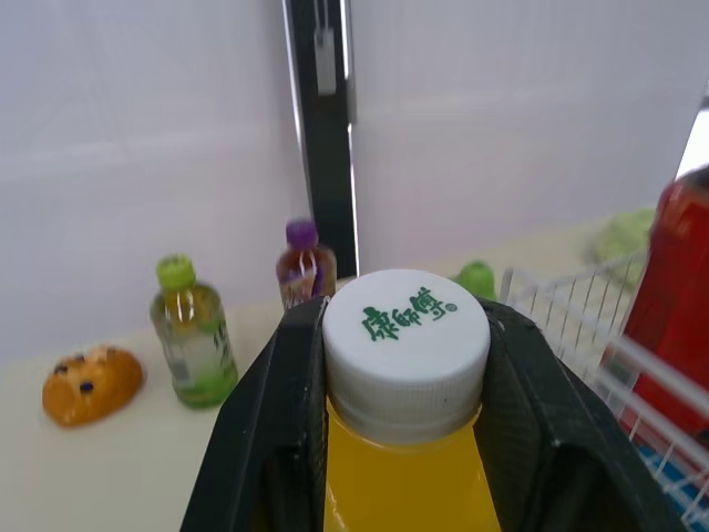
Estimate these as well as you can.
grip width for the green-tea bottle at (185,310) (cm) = 5.6
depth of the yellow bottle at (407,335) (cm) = 7.8
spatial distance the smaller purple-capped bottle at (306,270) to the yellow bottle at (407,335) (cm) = 36.0
